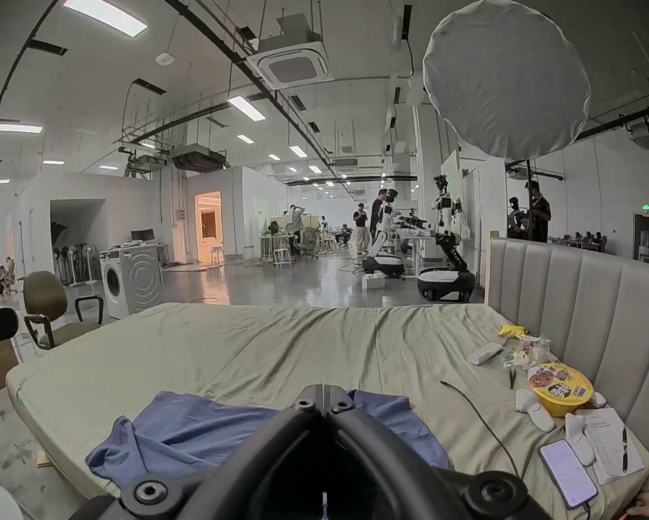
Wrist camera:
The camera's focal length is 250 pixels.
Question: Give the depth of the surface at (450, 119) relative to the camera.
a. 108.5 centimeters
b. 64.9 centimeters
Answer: a. 108.5 centimeters

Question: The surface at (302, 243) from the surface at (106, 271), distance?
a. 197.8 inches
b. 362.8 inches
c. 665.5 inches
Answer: a. 197.8 inches

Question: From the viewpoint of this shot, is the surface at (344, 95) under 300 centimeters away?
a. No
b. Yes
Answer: a. No

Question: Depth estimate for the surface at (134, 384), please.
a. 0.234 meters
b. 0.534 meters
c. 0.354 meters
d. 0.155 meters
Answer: b. 0.534 meters

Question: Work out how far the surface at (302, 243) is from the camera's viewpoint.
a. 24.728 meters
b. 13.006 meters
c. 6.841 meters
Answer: c. 6.841 meters

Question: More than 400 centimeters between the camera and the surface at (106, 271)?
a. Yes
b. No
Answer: b. No

